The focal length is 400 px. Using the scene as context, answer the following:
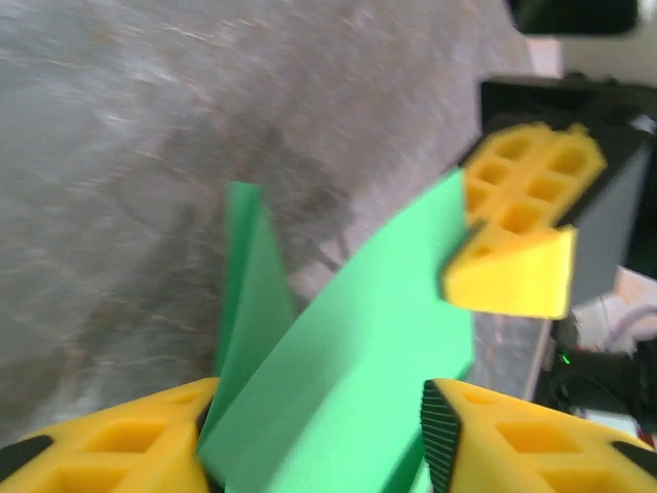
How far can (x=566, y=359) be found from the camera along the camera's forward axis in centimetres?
40.9

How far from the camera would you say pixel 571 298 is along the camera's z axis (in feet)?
0.415

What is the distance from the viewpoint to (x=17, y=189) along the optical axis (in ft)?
0.328

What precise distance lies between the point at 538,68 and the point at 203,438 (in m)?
0.619

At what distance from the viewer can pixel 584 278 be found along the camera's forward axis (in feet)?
0.413

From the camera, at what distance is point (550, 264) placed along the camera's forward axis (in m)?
0.115

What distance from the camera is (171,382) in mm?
125

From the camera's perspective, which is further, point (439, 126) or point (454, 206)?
point (439, 126)

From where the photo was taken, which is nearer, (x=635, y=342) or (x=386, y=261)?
(x=386, y=261)

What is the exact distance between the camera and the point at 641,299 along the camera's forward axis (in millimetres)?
649

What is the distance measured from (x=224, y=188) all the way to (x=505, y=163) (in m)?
0.098

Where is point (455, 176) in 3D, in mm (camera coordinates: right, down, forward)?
(38, -20, 116)

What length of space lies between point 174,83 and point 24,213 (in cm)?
6.2

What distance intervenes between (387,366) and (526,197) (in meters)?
0.067

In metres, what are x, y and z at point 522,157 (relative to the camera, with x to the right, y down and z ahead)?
(0.067, -0.030, 0.135)

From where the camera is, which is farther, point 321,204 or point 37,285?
point 321,204

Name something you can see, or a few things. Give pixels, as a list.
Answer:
- sheet (349, 370)

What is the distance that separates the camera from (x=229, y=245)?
14.4 cm
